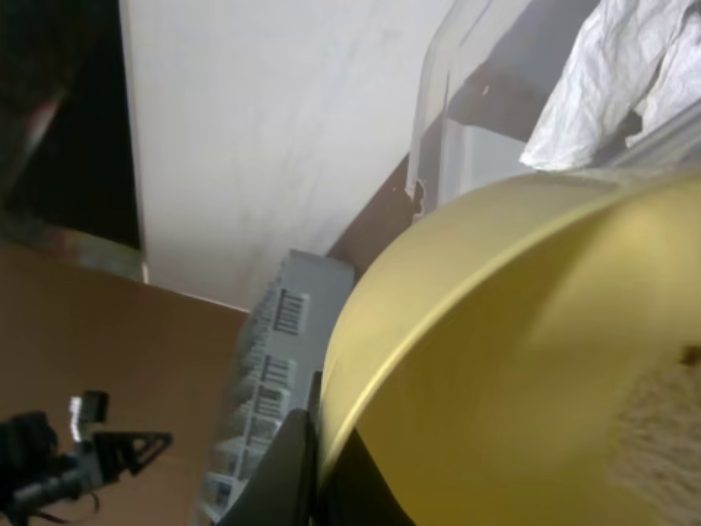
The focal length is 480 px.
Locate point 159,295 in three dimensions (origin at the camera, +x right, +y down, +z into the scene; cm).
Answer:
(-51.0, 8.8, 123.4)

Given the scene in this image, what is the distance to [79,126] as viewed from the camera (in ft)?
2.31

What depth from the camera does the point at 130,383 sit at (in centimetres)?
113.1

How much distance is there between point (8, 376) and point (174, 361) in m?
0.37

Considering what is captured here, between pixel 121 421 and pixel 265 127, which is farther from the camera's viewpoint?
pixel 121 421

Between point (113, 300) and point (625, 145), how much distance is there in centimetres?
121.9

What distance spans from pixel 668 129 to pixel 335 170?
516mm

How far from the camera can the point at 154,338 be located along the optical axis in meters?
1.19

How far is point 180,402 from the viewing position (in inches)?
45.48

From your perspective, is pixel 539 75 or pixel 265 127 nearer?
pixel 539 75

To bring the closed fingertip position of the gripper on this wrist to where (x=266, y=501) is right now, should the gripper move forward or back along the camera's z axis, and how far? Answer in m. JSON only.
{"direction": "back", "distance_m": 0.036}

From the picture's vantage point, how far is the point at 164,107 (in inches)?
24.86

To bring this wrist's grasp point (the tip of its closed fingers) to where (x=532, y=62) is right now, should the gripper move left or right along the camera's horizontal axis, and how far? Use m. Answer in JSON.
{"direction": "right", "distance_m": 0.116}

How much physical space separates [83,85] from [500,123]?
589 millimetres

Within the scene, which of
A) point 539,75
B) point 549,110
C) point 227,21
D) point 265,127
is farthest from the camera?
point 265,127

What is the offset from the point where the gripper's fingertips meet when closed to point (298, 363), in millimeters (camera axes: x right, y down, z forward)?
(-62, 97, 527)

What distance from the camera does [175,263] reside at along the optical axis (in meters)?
1.10

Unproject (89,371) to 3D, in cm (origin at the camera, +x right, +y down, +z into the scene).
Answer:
(-63.4, 26.5, 110.6)

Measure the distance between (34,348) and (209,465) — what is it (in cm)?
52.1

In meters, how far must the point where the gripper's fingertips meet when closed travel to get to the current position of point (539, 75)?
0.28

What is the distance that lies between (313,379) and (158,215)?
0.50 m

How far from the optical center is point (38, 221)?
102.8 cm

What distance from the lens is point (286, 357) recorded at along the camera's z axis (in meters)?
0.62

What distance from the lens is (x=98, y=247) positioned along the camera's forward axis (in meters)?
1.09

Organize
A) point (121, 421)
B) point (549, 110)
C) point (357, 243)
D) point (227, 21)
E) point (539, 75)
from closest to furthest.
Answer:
point (549, 110) < point (539, 75) < point (227, 21) < point (357, 243) < point (121, 421)

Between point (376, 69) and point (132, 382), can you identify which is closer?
point (376, 69)

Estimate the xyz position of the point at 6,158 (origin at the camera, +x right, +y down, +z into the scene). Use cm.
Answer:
(-63.8, -19.4, 82.9)
